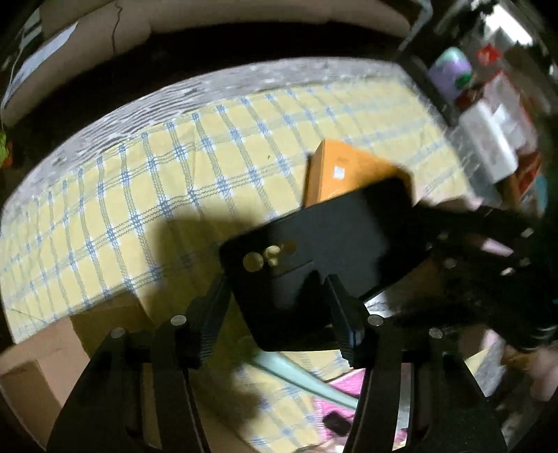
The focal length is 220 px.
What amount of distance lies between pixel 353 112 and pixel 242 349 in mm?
282

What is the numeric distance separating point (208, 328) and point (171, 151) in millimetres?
162

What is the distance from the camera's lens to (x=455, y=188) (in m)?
0.246

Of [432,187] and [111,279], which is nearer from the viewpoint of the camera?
[111,279]

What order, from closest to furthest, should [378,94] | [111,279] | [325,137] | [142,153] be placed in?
[111,279] < [142,153] < [325,137] < [378,94]

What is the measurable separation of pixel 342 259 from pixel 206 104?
0.662 feet

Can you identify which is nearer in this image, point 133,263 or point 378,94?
point 133,263

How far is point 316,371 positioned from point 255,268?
0.369 ft

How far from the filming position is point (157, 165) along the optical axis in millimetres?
167

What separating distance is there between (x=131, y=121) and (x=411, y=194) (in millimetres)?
295

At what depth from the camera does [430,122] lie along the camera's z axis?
10.67 inches

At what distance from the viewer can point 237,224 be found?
0.562 ft

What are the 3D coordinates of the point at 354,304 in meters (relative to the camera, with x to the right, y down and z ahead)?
(0.034, 0.035, 0.087)

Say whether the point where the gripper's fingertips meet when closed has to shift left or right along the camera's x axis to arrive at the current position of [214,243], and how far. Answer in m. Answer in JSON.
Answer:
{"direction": "left", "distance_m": 0.049}

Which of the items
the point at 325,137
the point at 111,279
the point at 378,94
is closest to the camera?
the point at 111,279

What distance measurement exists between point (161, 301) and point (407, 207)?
215 millimetres

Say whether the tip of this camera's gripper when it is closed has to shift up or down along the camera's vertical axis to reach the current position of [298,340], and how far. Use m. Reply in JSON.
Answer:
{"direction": "down", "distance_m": 0.043}

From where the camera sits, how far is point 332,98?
0.757 feet

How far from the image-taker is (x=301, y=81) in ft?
0.756

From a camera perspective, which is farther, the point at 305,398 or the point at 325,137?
the point at 325,137

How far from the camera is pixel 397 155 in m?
0.230

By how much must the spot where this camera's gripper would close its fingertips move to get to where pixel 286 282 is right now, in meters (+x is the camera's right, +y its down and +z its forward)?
(0.006, 0.002, 0.004)

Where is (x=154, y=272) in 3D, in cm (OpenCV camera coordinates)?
(-9.8, 3.8, 14.8)

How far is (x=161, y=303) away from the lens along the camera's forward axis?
0.474 feet

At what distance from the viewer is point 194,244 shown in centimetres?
16.0

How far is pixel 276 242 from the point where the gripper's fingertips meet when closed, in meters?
0.025

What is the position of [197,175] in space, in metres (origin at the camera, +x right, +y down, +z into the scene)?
(-0.068, -0.043, 0.173)
